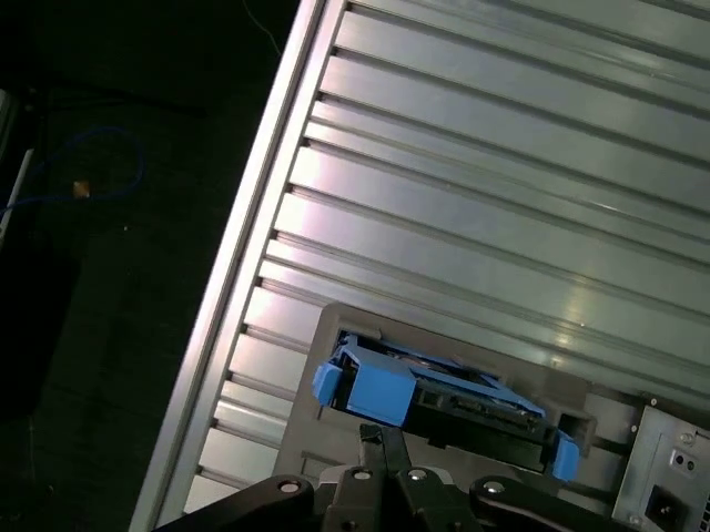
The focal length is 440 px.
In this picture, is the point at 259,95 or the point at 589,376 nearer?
the point at 589,376

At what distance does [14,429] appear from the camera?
114.0cm

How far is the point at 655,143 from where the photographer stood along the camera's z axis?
35.2cm

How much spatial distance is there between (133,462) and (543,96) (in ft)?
4.11

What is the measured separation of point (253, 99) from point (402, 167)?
933 millimetres

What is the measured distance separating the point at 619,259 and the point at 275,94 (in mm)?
309

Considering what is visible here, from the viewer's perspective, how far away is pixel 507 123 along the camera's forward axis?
0.35 meters

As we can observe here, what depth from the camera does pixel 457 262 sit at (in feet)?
1.15

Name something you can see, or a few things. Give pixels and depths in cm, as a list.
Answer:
- disk (467,408): 19.6 cm

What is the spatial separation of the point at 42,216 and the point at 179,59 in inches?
21.99

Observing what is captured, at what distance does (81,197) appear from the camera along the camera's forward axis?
1164 millimetres

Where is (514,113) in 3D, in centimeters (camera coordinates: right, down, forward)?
(12.9, -12.8, 35.4)

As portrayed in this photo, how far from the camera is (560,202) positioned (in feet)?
1.16

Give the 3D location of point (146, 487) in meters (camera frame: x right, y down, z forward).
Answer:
(-0.167, 0.173, 0.347)

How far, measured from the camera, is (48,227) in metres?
1.16

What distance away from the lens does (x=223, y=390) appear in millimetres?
351

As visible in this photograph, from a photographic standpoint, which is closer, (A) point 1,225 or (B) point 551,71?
(B) point 551,71

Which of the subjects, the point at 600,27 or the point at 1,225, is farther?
the point at 1,225
